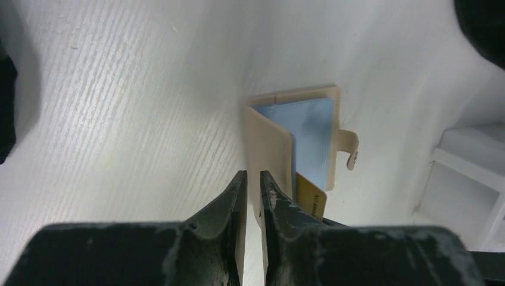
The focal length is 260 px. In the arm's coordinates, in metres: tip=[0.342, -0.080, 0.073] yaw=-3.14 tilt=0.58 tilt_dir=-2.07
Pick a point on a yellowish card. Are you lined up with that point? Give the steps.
Yellowish card: pixel (311, 196)
Where the gripper would land: (229, 139)
Offset right in the image ≈ 0.024 m
Offset up in the image ≈ -0.004 m
Image right, in the arm's axes = (cos(yaw), sin(yaw)) = (cos(-3.14), sin(-3.14)) = (-1.000, -0.002)
Image up, in the arm's axes = (-sin(yaw), cos(yaw)) = (0.002, -1.000)
Move = offset right · image right + offset up · image up = 0.024 · (-1.000, -0.002) + (-0.004) · (0.002, -1.000) = (-0.024, 0.004) m
New position = tip + move = (0.342, -0.080) + (-0.024, 0.004) = (0.318, -0.076) m
Length of the move = √((-0.024)² + 0.004²) = 0.024 m
Lined up (within 0.02 m)? 0.024 ≥ 0.02, so no
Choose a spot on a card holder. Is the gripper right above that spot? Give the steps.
Card holder: pixel (302, 148)
Where the gripper would land: (229, 139)
Offset right in the image ≈ 0.063 m
Offset up in the image ≈ -0.015 m
Image right, in the arm's axes = (cos(yaw), sin(yaw)) = (cos(-3.14), sin(-3.14)) = (-1.000, -0.002)
Image up, in the arm's axes = (-sin(yaw), cos(yaw)) = (0.002, -1.000)
Move = offset right · image right + offset up · image up = 0.063 · (-1.000, -0.002) + (-0.015) · (0.002, -1.000) = (-0.063, 0.015) m
New position = tip + move = (0.342, -0.080) + (-0.063, 0.015) = (0.279, -0.065) m
Length of the move = √((-0.063)² + 0.015²) = 0.065 m
Lined up (within 0.02 m)? 0.065 ≥ 0.02, so no
